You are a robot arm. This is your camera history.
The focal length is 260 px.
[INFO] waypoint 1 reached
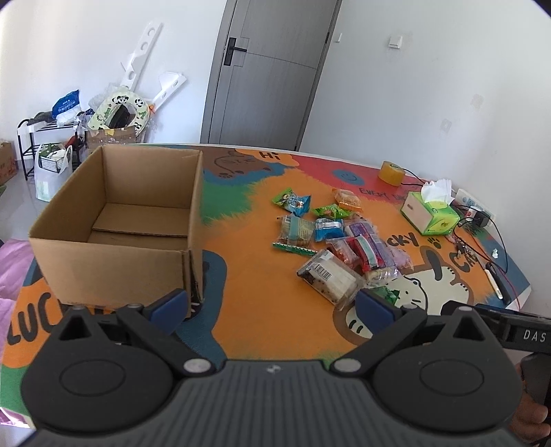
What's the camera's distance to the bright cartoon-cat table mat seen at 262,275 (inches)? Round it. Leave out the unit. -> 12
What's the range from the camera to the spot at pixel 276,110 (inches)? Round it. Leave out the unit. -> 77
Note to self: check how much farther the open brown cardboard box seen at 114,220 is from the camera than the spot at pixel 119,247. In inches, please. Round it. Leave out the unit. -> 6
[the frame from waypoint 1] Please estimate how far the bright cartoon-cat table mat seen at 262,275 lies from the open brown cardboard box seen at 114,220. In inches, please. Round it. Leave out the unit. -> 9
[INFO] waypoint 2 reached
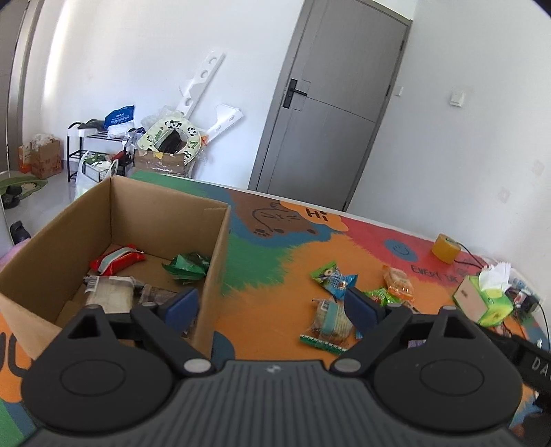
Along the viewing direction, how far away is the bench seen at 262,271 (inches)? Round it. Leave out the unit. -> 14
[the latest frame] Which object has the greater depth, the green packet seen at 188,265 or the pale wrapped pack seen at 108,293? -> green packet
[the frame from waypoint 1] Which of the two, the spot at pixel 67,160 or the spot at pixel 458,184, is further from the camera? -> spot at pixel 67,160
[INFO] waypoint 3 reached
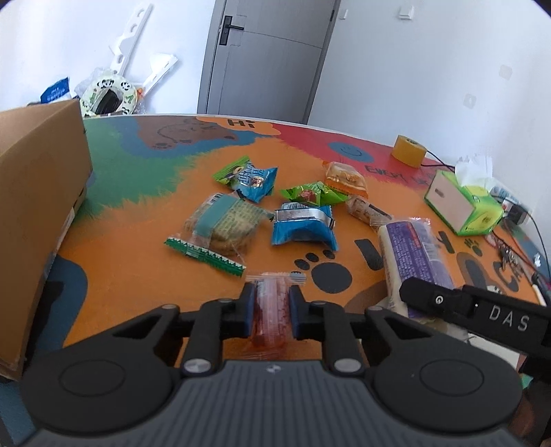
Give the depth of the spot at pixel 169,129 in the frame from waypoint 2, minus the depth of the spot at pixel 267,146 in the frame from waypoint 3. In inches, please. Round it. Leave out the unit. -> 42
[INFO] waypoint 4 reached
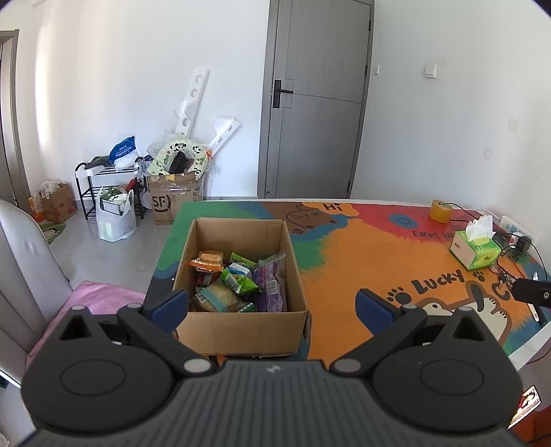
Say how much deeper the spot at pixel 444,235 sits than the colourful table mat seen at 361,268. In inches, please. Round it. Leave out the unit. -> 5
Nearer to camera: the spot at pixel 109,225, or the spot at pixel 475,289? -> spot at pixel 475,289
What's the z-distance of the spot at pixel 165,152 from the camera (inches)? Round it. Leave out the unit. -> 62
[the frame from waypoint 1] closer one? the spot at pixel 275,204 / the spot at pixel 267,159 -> spot at pixel 275,204
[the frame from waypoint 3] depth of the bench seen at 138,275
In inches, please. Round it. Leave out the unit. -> 6
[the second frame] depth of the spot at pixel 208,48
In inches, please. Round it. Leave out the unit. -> 58
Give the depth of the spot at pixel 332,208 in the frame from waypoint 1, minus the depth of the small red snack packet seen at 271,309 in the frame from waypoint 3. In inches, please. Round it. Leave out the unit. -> 12
